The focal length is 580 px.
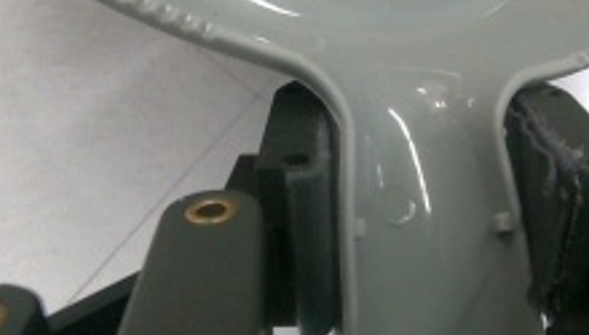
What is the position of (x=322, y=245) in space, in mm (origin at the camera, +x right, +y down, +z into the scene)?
(4, 11, 84)

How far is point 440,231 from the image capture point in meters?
0.090

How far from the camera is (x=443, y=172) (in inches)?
3.70

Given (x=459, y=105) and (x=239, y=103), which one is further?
(x=239, y=103)

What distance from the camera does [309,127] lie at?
0.305 feet

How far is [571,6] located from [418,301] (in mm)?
82

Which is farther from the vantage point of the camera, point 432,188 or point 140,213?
point 140,213

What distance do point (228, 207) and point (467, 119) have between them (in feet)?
0.144

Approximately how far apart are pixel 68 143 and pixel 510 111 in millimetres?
110

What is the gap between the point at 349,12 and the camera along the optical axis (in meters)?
0.127

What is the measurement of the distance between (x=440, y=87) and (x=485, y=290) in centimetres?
3.7

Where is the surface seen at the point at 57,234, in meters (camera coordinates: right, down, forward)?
(-0.056, 0.016, 0.148)

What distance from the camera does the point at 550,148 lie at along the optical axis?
0.083 m

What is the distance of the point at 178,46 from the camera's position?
0.167m

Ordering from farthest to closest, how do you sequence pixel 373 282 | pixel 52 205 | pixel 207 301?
1. pixel 52 205
2. pixel 373 282
3. pixel 207 301

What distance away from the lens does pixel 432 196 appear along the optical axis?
0.304 ft

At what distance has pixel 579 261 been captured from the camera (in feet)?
0.256

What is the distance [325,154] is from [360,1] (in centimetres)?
5.5

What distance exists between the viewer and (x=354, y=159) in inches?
3.68

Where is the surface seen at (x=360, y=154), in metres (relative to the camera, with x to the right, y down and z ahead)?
(0.011, -0.002, 0.095)

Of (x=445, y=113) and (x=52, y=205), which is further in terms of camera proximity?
(x=52, y=205)

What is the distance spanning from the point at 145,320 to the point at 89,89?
0.361 feet

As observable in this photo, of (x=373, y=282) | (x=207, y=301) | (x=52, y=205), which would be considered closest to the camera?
(x=207, y=301)
